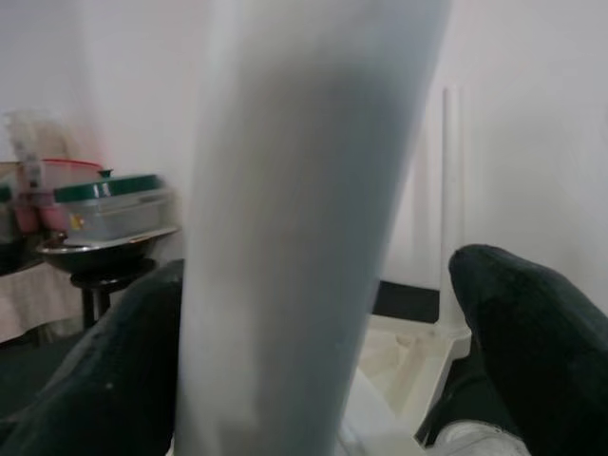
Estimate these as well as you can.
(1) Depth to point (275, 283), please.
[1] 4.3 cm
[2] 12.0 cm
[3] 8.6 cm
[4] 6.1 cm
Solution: [4]
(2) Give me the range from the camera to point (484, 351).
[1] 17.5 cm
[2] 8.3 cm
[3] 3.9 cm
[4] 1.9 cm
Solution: [2]
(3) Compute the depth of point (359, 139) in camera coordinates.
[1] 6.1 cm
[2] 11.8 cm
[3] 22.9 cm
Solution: [1]
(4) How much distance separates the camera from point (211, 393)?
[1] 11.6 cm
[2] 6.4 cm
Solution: [2]
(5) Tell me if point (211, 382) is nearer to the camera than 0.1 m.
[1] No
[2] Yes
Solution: [2]
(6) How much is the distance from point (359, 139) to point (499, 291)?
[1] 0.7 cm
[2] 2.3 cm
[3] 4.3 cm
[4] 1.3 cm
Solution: [3]
